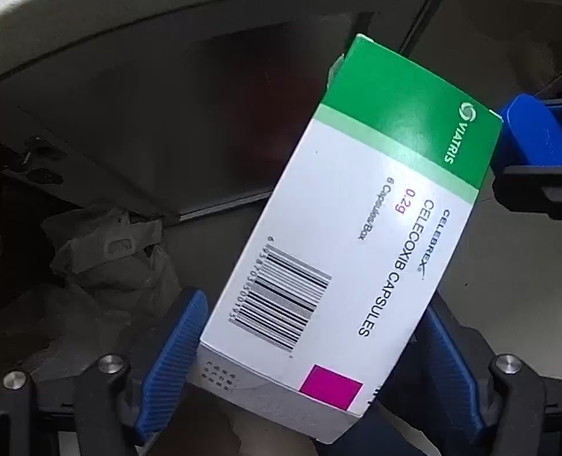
How far into the scene is the spot at <407, 29>, counting from the camera? Tell me briefly. Answer: The spot at <407, 29> lies at roughly 27.0 centimeters from the camera.
How far into the scene is the spot at <49, 50>, counting from the camera? Tell me briefly. Answer: The spot at <49, 50> lies at roughly 17.0 centimeters from the camera.
How far into the scene is the spot at <188, 83>, counting from the camera? Tell me briefly. Answer: The spot at <188, 83> lies at roughly 28.8 centimeters from the camera.
How far into the scene is the spot at <350, 23>, counting from the camera? Tell me briefly. Answer: The spot at <350, 23> lies at roughly 24.8 centimeters from the camera.
How far into the scene is the spot at <196, 233>, counting from the camera? Tell me briefly. Answer: The spot at <196, 233> lies at roughly 91.0 centimeters from the camera.
